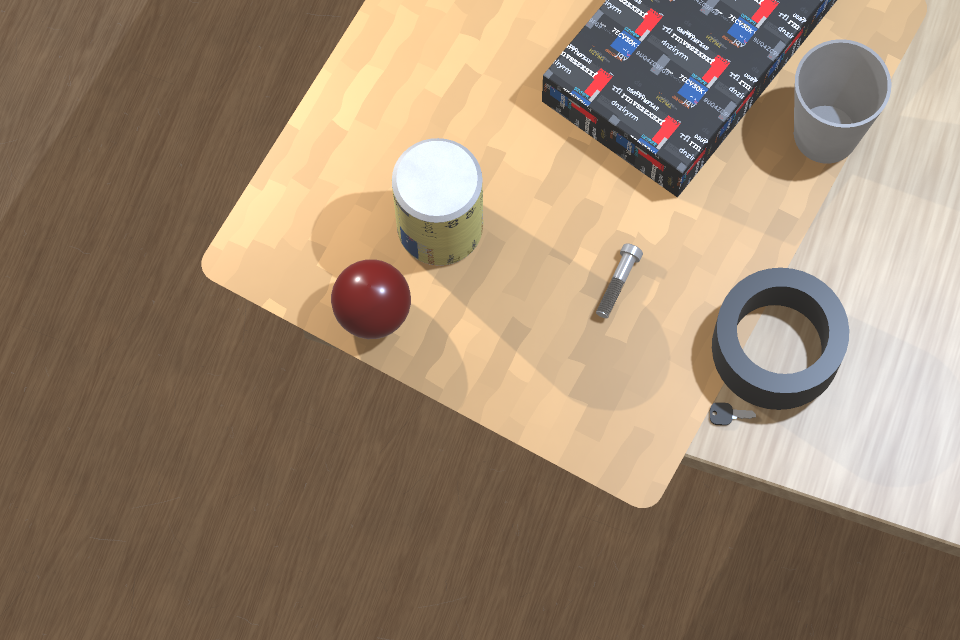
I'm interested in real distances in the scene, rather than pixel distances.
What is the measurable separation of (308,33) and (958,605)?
1.024 metres

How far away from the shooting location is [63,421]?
2.648 metres

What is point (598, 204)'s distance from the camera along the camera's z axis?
198.7cm

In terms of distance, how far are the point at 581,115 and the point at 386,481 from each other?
760 mm

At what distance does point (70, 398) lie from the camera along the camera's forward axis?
265.7 centimetres

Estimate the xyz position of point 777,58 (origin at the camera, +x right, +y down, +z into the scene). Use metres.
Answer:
(0.255, -0.224, 1.976)

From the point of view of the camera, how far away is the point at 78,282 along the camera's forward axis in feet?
8.867

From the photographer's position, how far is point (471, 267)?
1.969m

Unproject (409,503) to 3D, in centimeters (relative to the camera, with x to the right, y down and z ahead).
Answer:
(-8.0, 20.8, 261.4)

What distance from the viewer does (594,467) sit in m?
1.912

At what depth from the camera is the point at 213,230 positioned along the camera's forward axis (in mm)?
2722

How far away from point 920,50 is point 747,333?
30.8 cm

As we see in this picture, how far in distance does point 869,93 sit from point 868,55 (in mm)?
44

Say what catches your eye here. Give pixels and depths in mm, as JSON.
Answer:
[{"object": "can", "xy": [438, 201], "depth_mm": 1870}, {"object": "ball", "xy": [371, 299], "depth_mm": 1892}]

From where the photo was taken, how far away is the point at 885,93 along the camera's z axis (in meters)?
1.909
